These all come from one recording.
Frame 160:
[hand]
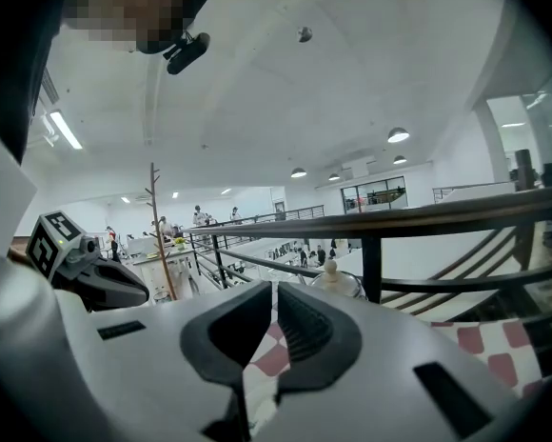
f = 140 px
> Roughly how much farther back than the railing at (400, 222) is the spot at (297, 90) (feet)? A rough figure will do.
7
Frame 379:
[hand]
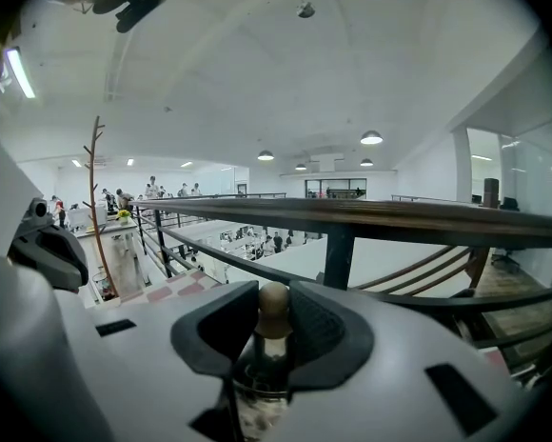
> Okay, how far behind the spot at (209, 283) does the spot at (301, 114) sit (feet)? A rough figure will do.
10
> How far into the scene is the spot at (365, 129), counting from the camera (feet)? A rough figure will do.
12
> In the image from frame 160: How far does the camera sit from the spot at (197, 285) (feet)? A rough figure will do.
7
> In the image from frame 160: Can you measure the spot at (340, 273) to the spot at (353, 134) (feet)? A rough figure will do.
18
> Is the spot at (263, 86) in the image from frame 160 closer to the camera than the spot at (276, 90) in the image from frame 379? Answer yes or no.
yes
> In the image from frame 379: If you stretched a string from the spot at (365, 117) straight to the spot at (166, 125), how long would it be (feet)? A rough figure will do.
18
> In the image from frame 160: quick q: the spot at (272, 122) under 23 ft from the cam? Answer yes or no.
yes
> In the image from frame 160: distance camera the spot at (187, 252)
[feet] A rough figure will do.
6
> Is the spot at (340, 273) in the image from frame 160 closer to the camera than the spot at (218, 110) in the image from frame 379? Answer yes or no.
yes
